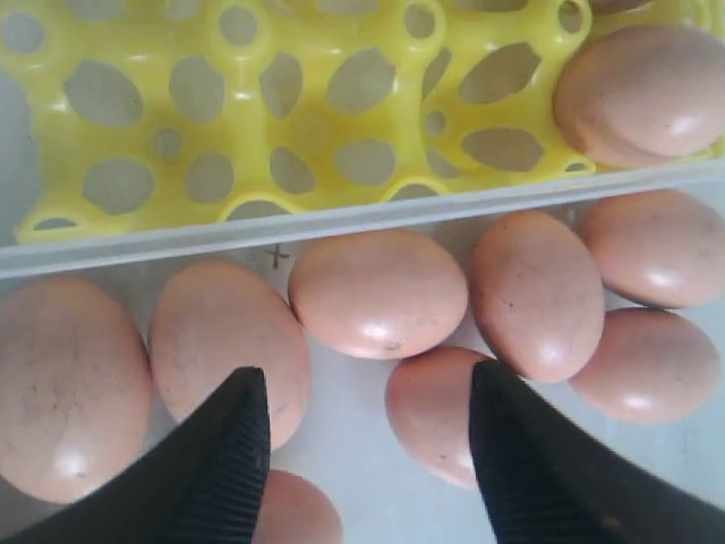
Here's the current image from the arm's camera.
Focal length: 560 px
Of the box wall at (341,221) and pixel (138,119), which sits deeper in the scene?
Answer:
Pixel (138,119).
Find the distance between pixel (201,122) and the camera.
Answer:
16.6 centimeters.
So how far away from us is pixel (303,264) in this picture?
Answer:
17.2 centimeters.
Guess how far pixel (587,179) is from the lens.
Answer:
15.9 centimeters.
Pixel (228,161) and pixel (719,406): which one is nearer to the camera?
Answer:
Pixel (228,161).
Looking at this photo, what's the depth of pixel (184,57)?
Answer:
14.6 centimeters.
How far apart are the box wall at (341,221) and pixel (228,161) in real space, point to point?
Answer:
4.4 centimeters.
